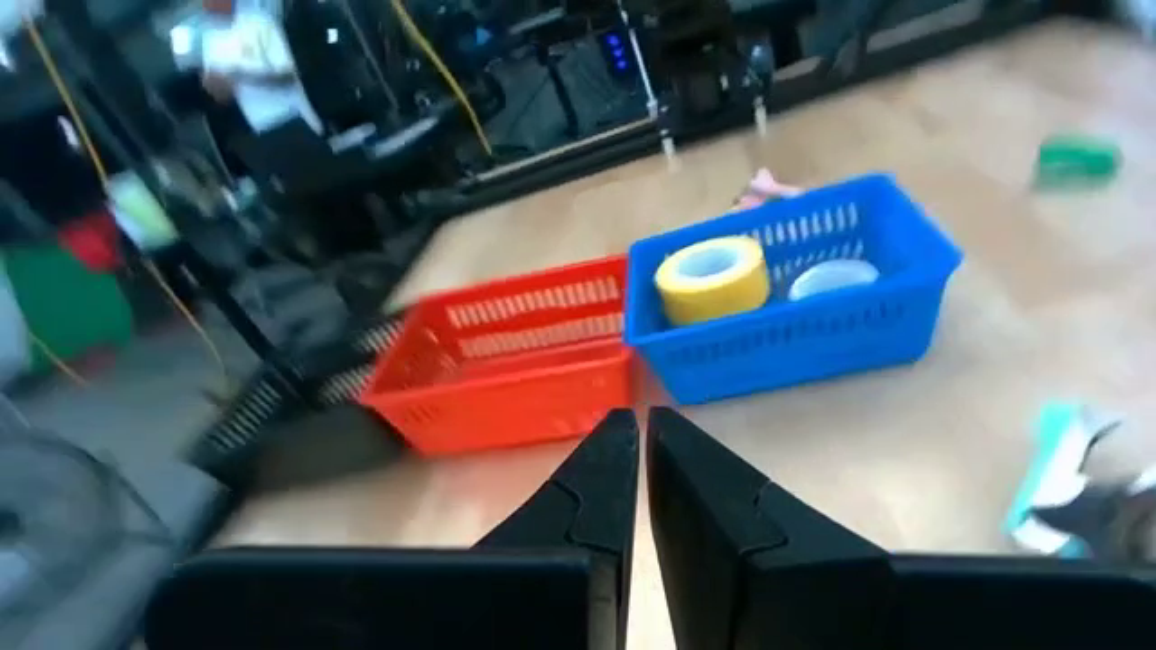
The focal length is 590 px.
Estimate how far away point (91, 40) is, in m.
2.598
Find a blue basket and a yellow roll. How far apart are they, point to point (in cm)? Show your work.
Blue basket: at (860, 327), depth ≈ 27.3 cm
Yellow roll: at (712, 278), depth ≈ 31.9 cm
Difference in the image plane ≈ 6.6 cm
Depth difference = 31.9 − 27.3 = 4.6 cm
Total distance = √(difference in the image plane² + depth difference²) = √(6.6² + 4.6²) = 8.0 cm
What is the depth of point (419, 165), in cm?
240.1
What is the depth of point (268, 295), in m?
3.731
